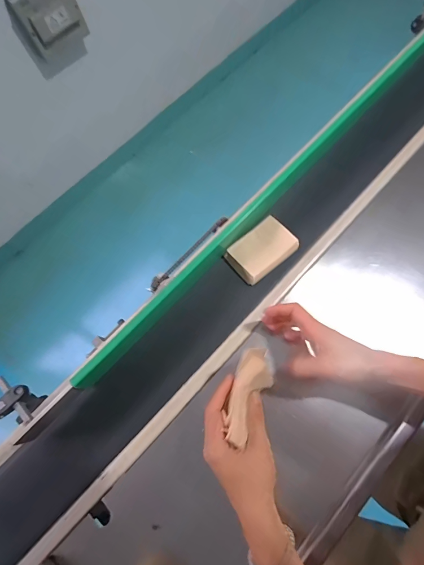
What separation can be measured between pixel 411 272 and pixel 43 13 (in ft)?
4.69

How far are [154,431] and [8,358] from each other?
137.8 centimetres

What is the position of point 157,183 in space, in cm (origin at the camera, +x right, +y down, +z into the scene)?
(-22.8, -41.8, 132.9)

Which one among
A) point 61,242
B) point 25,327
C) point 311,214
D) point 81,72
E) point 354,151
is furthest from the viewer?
point 25,327

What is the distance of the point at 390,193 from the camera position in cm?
85.8

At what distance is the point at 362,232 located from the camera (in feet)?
3.05

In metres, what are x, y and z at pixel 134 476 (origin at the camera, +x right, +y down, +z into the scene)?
(-0.112, 0.280, 0.466)

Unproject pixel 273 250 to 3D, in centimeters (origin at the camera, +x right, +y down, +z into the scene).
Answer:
(10.2, -5.4, 52.3)

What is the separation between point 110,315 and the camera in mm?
1505

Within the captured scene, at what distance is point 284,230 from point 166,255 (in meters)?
0.94

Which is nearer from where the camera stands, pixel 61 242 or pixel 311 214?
pixel 311 214

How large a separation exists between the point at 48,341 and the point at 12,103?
1034mm

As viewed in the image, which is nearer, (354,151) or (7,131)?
(354,151)

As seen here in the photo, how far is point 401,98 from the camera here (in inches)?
28.16

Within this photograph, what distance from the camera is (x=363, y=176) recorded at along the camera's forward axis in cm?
93.0

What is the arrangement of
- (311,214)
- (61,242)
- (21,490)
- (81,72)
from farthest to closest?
(61,242)
(81,72)
(311,214)
(21,490)

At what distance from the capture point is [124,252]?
1.41 metres

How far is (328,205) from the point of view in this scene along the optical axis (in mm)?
1045

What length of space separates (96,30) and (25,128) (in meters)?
0.45

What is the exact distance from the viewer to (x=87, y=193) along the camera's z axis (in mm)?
1299

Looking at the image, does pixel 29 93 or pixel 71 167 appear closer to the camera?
pixel 29 93

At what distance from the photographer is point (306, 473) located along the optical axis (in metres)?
0.97

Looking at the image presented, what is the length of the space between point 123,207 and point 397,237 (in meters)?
1.01
